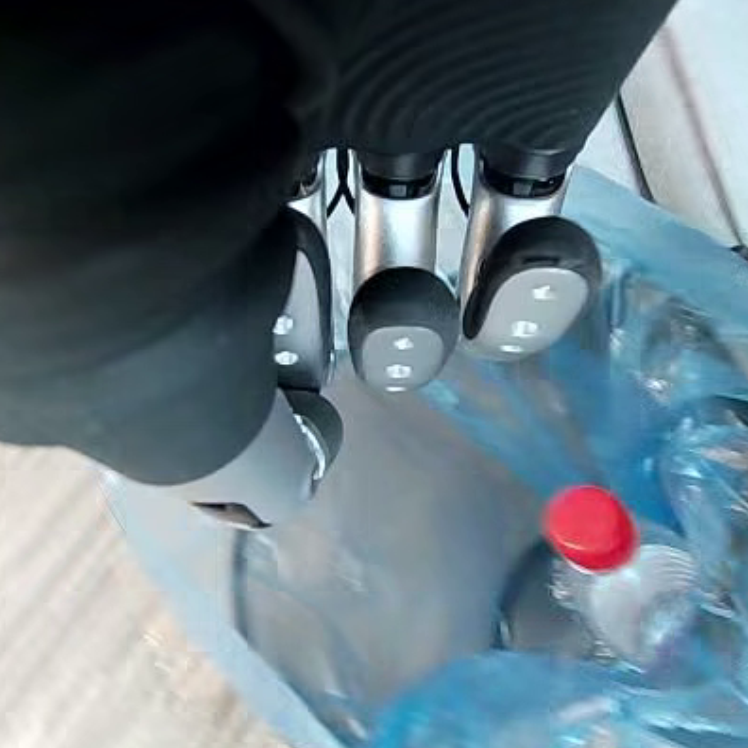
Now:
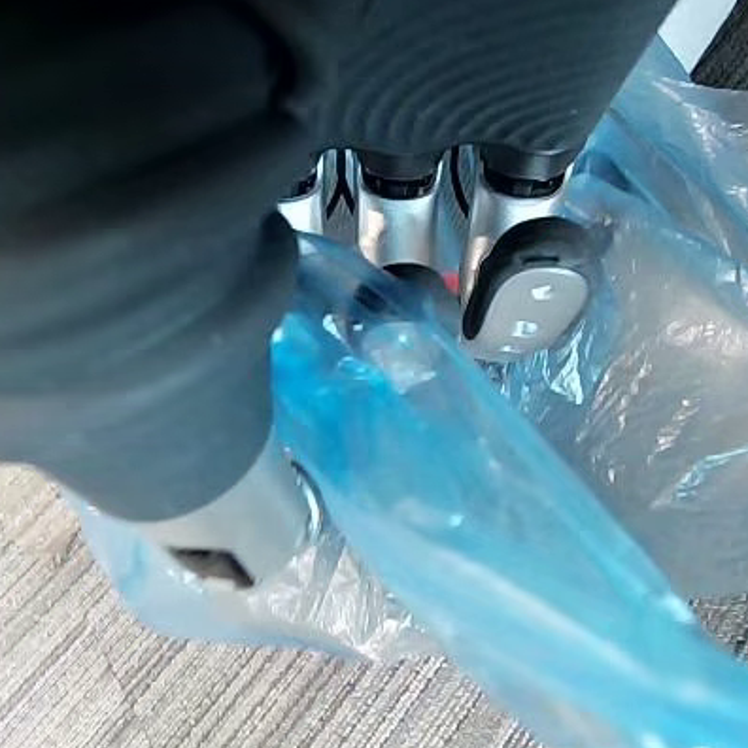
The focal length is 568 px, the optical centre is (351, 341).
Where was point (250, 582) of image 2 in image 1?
on the gripper
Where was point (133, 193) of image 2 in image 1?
on the gripper
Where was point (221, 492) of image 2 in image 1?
on the gripper
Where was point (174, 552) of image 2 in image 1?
on the gripper
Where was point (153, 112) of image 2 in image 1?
on the gripper
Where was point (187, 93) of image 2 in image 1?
on the gripper
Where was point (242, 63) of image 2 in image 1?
on the gripper
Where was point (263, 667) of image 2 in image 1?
out of view
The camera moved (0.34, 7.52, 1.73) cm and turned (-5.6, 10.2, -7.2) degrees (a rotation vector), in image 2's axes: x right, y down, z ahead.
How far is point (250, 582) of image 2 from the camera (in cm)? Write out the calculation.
Same point in image 1: it moves with the camera, so can't triangulate
Depth by eye ≈ 9.8 cm
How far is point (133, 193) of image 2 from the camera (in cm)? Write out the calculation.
Same point in image 1: it moves with the camera, so can't triangulate
Depth by eye ≈ 5.2 cm
